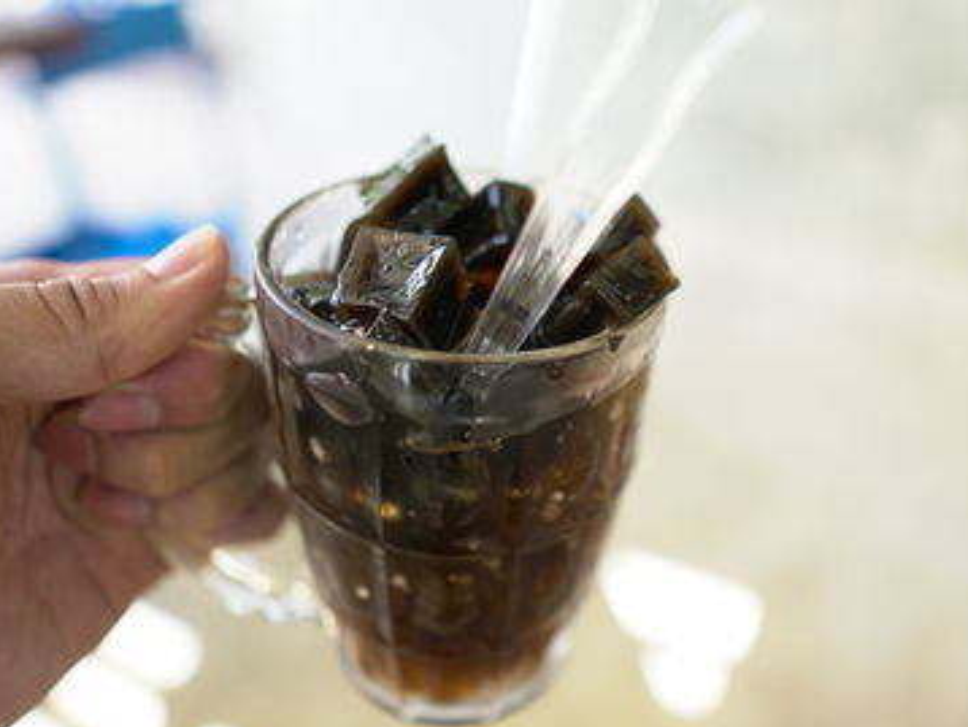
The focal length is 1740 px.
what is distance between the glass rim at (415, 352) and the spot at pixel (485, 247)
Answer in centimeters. 4.0
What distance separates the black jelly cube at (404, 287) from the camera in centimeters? 31.1
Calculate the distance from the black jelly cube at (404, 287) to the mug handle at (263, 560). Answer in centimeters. 13.5
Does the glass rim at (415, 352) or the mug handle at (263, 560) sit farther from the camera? mug handle
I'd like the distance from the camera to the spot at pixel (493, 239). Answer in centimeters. 34.2
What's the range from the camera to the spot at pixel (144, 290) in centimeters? 35.9
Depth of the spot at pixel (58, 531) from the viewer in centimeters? 42.4
